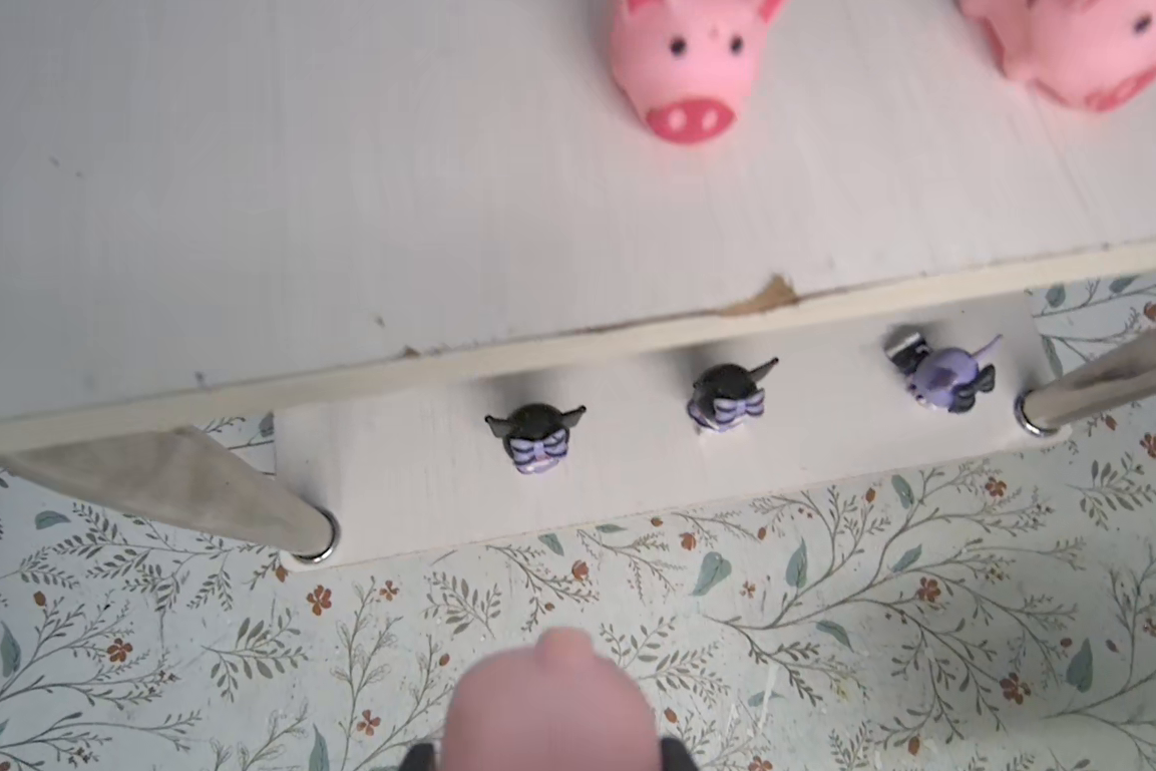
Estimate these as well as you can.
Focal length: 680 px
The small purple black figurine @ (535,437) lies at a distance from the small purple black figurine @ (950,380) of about 24.9 cm.
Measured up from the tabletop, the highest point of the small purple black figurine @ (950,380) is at 10.4 cm.
